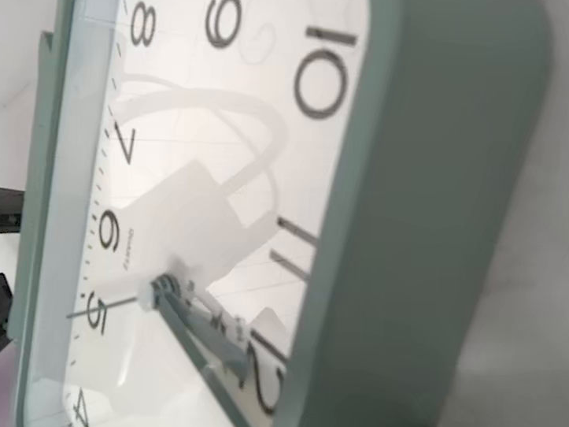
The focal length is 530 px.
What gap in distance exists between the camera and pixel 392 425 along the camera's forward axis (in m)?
0.094

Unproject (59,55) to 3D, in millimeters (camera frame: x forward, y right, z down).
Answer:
(124, -57, -37)

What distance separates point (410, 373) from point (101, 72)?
9.6cm

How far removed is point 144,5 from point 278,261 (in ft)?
0.220

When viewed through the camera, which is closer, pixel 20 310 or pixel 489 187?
pixel 489 187

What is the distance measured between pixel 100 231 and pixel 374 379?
3.21 inches

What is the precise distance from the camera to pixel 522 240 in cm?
9.6

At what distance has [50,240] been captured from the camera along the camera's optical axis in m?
0.136

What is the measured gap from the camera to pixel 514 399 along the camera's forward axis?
0.098 metres

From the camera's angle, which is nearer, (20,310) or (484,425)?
(484,425)

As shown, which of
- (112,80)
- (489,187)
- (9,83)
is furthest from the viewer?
(9,83)

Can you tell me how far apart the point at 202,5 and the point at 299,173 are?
0.134 feet

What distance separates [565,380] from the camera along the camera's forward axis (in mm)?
93

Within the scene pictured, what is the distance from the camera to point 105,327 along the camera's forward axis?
0.434 ft

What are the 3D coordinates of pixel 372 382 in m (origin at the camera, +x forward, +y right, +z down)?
(0.085, 0.013, 0.023)

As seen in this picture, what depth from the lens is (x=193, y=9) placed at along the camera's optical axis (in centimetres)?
10.5

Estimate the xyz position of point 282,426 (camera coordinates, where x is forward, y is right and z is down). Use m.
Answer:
(0.078, -0.001, 0.028)

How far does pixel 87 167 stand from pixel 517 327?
103 millimetres

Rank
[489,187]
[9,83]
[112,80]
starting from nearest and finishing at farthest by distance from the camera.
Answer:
[489,187]
[112,80]
[9,83]

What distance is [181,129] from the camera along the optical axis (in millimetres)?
110

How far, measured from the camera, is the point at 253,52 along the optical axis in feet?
0.308

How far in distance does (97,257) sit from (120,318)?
1.8 cm
